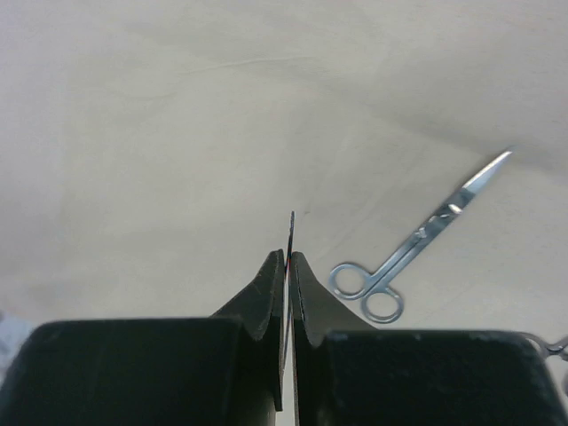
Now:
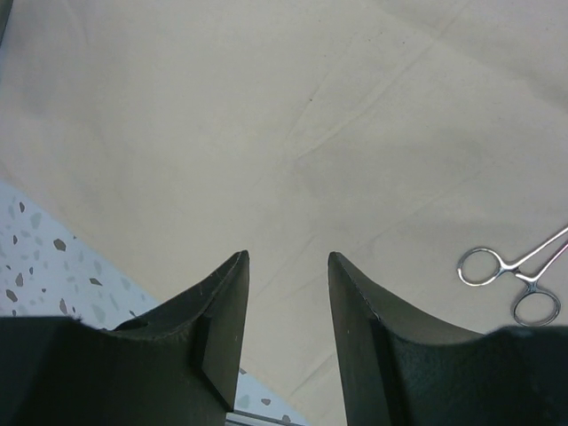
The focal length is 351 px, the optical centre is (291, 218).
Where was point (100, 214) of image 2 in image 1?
hidden
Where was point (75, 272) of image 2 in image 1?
hidden
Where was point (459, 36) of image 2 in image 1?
[457, 134]
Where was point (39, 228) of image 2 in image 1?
hidden
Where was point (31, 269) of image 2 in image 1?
hidden
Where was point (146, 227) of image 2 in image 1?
hidden
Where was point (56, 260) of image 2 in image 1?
hidden
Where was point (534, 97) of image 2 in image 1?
[553, 186]
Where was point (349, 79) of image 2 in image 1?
[344, 188]
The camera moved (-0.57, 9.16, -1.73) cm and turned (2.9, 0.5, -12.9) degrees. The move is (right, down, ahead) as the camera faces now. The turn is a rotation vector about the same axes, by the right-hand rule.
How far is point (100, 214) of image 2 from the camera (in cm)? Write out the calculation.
In image 1: hidden, so can't triangulate
Depth: about 34.3 cm
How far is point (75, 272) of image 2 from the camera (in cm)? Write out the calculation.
In image 1: hidden, so can't triangulate
Depth: about 38.3 cm
